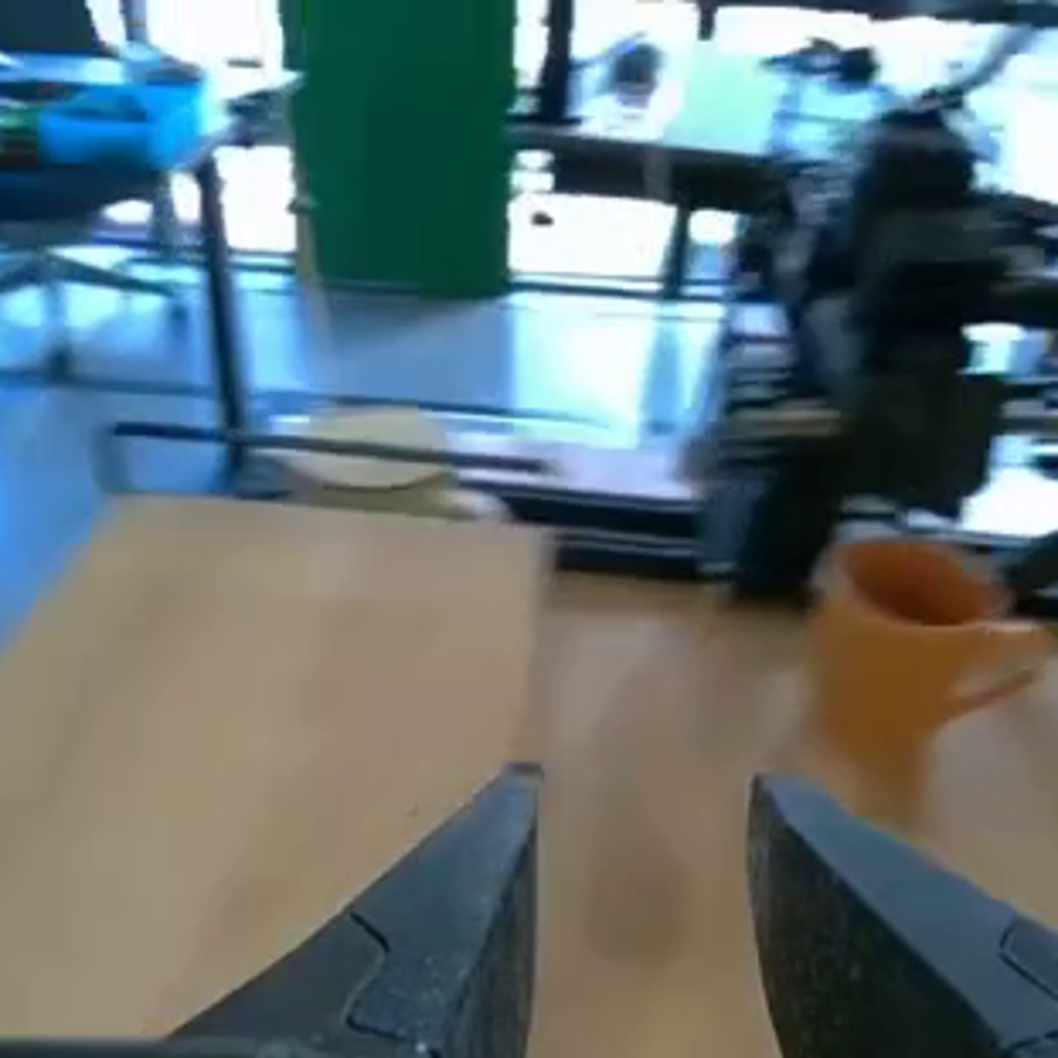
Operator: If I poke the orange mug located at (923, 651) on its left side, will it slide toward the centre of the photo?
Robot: no
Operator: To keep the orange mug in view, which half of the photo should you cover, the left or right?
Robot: left
